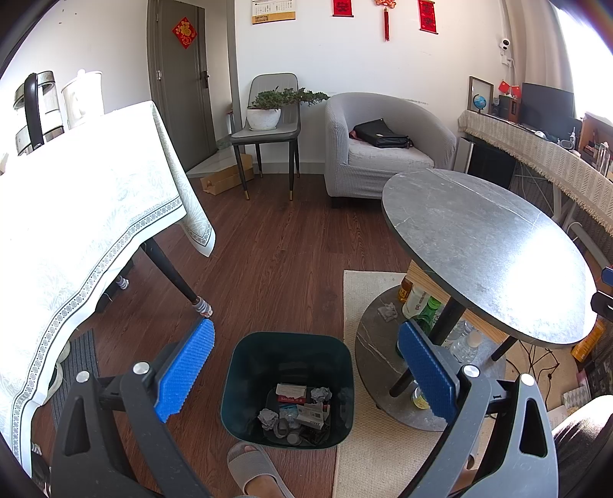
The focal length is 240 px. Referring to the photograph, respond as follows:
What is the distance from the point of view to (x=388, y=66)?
1183 mm

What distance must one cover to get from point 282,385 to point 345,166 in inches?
39.56

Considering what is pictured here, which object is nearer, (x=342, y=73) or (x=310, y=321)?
(x=310, y=321)

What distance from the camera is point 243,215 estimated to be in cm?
134.5

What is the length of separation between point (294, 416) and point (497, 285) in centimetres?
55.2

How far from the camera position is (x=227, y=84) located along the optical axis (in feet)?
7.315

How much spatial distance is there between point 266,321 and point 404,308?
0.454 meters

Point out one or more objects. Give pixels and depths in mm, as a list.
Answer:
- grey door [179,84]: 1647 mm
- grey armchair [388,159]: 1070 mm

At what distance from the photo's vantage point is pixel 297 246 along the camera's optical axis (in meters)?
1.101

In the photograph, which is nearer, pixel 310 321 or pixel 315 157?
pixel 310 321

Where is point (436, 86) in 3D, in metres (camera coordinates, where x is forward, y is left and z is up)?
(1.193, -0.974, 1.235)

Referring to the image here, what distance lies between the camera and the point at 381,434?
1.531 ft

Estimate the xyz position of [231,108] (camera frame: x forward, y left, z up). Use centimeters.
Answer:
(265.2, 99.4, 197.0)

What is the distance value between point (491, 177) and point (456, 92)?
698 mm

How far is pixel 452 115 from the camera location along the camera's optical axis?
51.36 inches

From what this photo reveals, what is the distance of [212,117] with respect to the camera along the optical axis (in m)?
2.331

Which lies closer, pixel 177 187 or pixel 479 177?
pixel 177 187

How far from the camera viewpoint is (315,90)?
1385 mm
